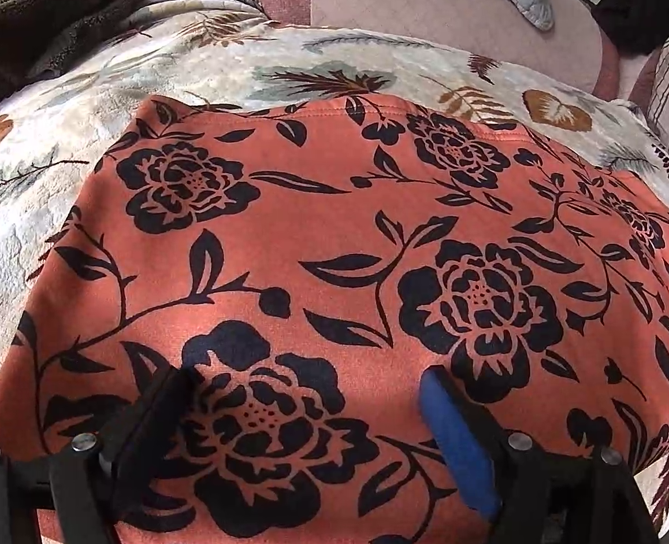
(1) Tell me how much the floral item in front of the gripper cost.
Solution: I can't tell its price from a photo.
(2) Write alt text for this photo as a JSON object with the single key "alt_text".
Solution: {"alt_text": "A gripper's two fingers over an orange cloth item with a black floral print, laid on a pale leaf-patterned bedspread."}
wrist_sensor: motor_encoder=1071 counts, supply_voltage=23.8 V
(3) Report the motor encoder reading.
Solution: 1071 counts
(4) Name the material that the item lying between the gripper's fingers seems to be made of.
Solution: Woven or knit fabric
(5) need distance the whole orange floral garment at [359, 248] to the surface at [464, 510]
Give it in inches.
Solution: about 4.3 in
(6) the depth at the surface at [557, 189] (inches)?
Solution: about 8.0 in
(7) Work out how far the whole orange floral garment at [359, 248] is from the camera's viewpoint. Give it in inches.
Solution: about 5.8 in
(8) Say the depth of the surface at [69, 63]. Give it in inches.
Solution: about 12.3 in
